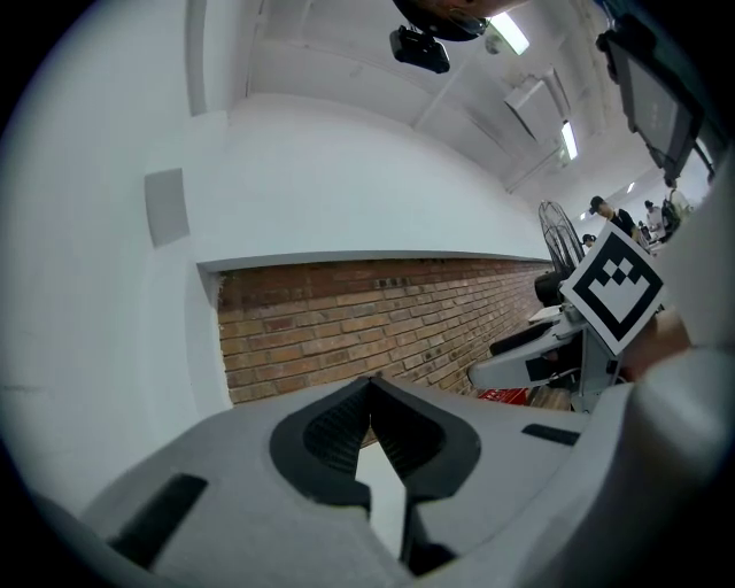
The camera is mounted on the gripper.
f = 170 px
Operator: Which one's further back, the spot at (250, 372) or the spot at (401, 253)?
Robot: The spot at (401, 253)
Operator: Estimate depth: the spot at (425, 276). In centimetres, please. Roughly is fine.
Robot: ~101cm
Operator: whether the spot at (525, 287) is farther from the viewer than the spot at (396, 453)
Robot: Yes
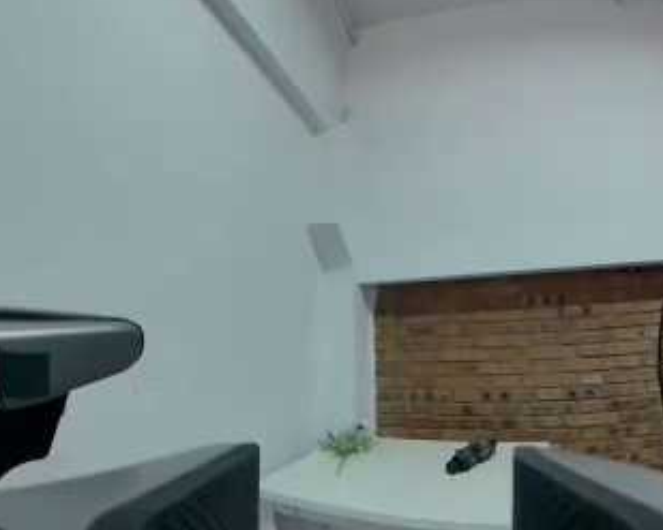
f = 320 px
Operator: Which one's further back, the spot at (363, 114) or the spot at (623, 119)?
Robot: The spot at (363, 114)
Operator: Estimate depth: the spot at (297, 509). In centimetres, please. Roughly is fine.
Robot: ~69cm
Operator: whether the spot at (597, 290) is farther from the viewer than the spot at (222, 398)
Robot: Yes
